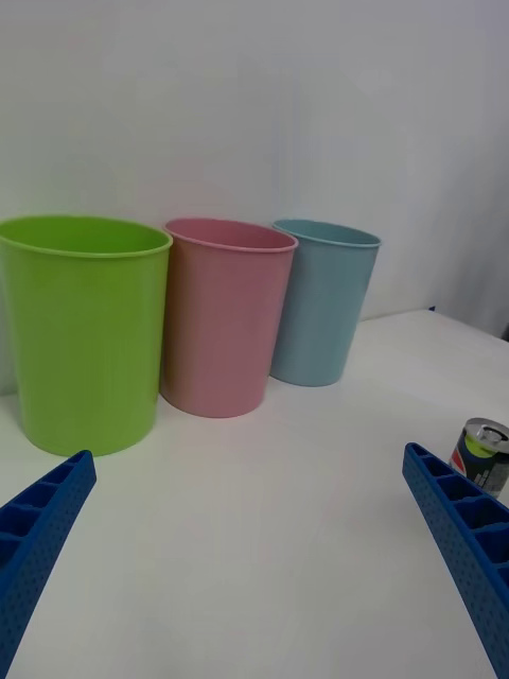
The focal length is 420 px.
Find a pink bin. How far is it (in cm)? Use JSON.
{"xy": [223, 298], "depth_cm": 46.8}
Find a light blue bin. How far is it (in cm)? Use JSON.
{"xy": [329, 277], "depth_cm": 56.8}
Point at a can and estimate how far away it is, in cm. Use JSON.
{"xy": [481, 451], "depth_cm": 38.1}
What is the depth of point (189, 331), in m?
0.494
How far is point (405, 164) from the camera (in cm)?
80.2
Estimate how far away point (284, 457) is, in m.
0.487
